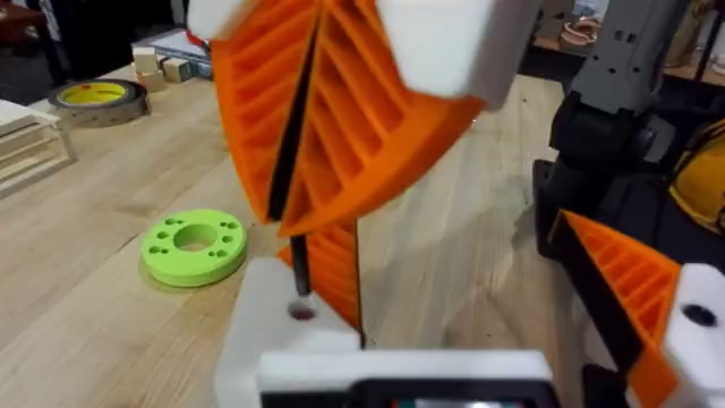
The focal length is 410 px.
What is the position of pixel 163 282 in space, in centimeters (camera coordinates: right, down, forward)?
(-16.6, 6.3, 35.0)

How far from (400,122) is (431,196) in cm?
39.1

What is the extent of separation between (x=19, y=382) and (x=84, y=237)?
146 millimetres

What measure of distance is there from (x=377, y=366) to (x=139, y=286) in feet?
1.08

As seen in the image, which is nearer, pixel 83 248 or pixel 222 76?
pixel 222 76

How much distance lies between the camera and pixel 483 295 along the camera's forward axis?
37.6 cm

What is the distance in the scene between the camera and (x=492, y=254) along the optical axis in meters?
0.42

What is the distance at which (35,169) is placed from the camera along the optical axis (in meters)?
0.45

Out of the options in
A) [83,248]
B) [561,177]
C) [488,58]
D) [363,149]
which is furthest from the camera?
[561,177]

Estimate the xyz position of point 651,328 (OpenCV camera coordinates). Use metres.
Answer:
(0.084, 0.034, 0.118)

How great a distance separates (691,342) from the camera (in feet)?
0.41

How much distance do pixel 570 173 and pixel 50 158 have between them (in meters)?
0.57

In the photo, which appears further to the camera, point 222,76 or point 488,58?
point 222,76

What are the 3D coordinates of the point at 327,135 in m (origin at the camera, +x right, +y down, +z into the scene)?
(-0.009, -0.021, 0.118)

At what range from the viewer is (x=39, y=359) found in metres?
0.29

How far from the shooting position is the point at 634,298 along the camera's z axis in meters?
0.12

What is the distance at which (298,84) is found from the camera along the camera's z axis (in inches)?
4.94

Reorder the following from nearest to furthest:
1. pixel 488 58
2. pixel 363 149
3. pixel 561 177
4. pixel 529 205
pixel 488 58 < pixel 363 149 < pixel 561 177 < pixel 529 205

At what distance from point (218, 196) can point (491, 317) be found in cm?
30.5

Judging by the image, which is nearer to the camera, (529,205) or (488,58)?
(488,58)

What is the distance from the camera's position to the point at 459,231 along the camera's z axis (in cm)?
44.4

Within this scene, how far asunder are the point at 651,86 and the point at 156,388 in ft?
1.56

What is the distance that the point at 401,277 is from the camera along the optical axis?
0.38 meters
